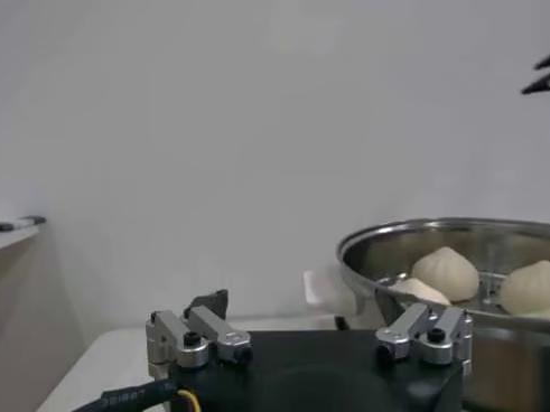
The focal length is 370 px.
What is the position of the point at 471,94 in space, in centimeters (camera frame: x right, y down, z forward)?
(35.0, -19.9, 64.6)

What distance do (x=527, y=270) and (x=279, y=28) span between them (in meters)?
0.507

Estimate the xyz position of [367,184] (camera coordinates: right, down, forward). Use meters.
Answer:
(0.170, -0.040, 0.670)

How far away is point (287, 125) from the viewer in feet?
2.123

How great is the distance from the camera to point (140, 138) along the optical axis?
645 millimetres

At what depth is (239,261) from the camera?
2.262 ft

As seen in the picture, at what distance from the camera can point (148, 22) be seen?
0.610 meters

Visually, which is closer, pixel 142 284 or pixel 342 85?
pixel 342 85

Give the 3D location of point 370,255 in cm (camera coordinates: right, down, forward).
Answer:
(11.5, 6.0, 43.9)

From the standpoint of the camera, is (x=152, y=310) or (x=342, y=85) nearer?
(x=342, y=85)

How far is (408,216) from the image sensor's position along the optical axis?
683 mm

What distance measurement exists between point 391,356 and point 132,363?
1.783ft

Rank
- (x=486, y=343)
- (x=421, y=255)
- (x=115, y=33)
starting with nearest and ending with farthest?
(x=486, y=343) < (x=421, y=255) < (x=115, y=33)

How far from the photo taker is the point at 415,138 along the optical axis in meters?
0.657

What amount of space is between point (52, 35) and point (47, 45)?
0.059 ft

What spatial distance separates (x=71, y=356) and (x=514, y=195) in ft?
2.965

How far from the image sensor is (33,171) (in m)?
0.649

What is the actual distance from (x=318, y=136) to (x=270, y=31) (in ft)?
0.627

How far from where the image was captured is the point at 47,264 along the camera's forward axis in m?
0.679

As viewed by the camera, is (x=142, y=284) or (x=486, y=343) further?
(x=142, y=284)

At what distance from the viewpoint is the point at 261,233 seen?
681 millimetres

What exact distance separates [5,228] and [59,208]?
0.290 ft

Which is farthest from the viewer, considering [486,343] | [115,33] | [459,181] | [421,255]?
[459,181]
